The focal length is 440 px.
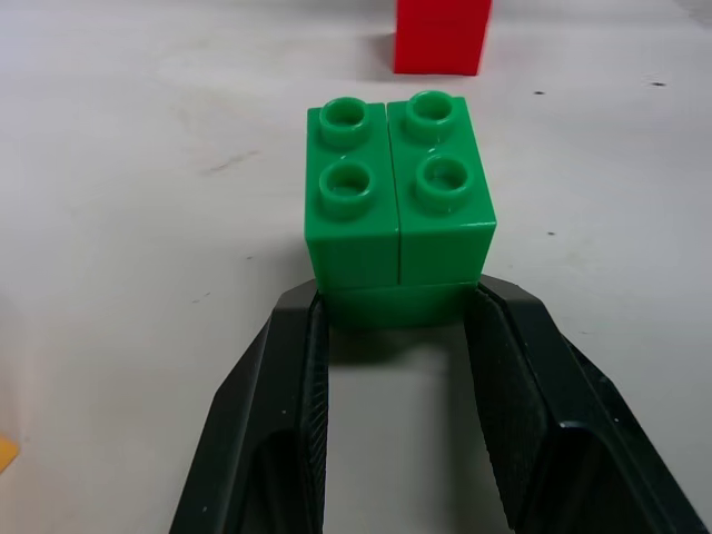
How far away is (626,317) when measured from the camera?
0.101 meters

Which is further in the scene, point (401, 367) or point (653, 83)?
point (653, 83)

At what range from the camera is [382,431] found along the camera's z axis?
9.0 cm

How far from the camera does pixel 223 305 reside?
0.356 feet

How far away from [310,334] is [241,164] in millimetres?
86

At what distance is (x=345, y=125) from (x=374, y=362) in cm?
5.1

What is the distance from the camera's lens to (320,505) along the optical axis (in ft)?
0.244

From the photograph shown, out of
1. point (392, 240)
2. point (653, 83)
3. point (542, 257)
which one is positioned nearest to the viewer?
point (392, 240)

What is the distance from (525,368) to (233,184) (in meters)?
0.105

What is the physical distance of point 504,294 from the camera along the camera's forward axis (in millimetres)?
86

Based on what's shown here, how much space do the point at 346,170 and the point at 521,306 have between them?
40 millimetres

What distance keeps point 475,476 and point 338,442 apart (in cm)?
2.8

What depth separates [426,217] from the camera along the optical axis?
7.7cm

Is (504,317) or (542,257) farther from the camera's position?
(542,257)

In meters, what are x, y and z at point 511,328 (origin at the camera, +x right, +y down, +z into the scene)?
(0.027, 0.010, 0.075)

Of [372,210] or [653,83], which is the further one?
[653,83]

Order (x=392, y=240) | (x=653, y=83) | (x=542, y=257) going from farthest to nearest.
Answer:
(x=653, y=83) → (x=542, y=257) → (x=392, y=240)

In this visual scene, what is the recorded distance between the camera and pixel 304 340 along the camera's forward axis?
0.073 metres

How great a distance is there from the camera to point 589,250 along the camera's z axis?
11.3 centimetres

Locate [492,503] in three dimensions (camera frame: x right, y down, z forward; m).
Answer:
(0.026, 0.044, 0.081)

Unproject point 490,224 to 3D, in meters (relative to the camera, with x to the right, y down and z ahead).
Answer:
(0.023, -0.008, 0.075)

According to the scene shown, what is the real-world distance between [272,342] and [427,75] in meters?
0.136

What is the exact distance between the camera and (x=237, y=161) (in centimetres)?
14.4
